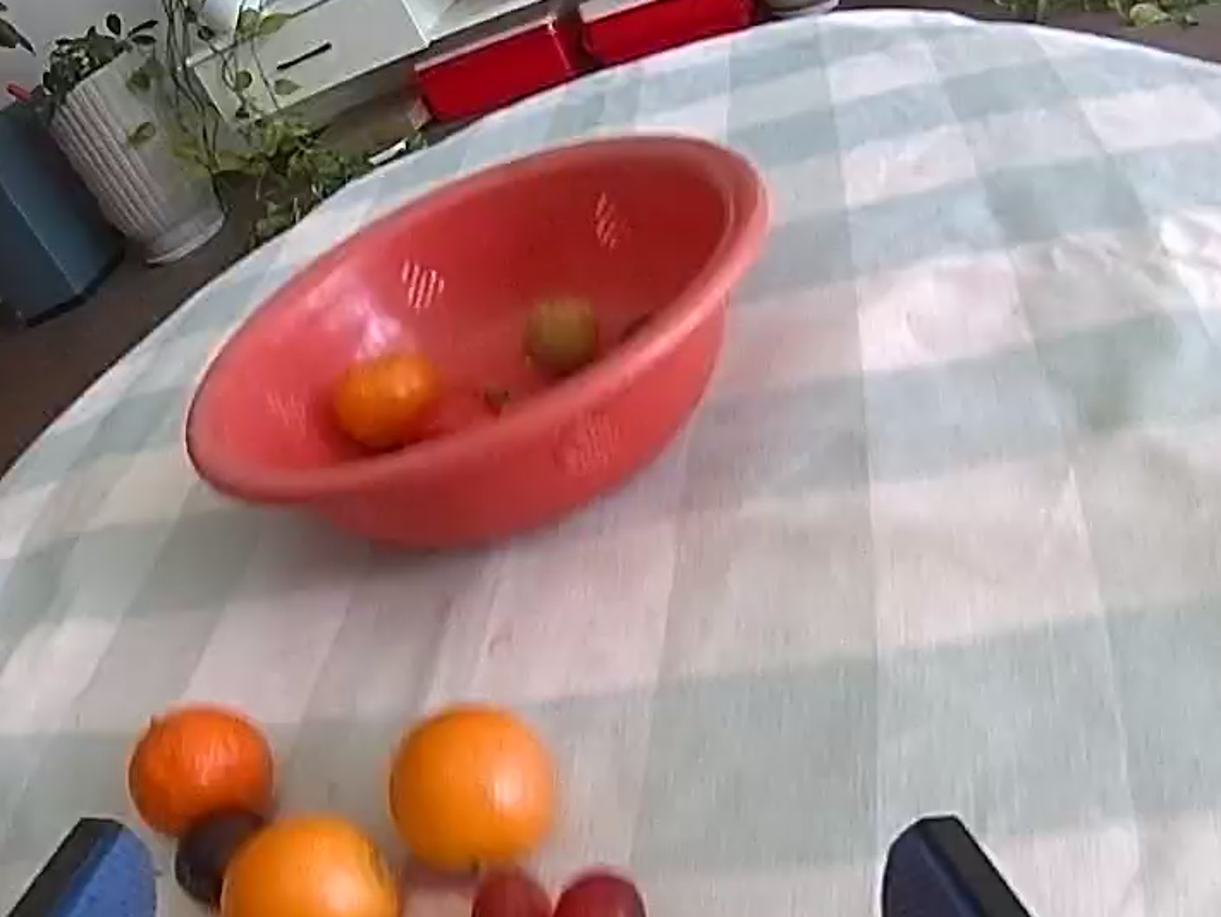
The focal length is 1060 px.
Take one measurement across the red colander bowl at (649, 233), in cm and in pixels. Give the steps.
Actual size ≈ 16.8 cm
Opposite edges: (222, 491), (767, 219)
Size in pixels = √((767 − 222)² + (491 − 219)²) = 609 px
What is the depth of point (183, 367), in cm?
52.4
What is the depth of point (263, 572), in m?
0.36
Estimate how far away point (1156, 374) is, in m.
0.25
